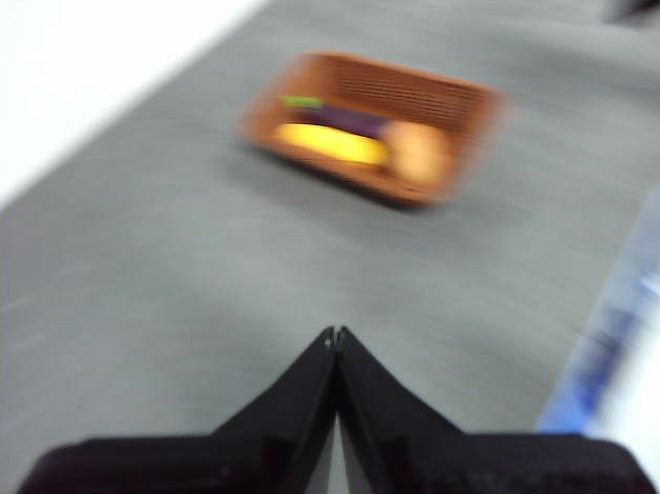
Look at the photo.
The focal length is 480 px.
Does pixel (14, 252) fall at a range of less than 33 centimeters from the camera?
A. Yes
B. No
B
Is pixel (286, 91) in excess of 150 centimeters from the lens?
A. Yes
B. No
B
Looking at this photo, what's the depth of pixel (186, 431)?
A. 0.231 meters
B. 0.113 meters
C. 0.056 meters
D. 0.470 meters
D
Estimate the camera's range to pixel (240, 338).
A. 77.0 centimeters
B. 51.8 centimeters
B
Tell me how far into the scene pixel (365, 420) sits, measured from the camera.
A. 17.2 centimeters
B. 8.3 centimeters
B
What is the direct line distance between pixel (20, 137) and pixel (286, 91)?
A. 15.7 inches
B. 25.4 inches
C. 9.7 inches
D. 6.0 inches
A
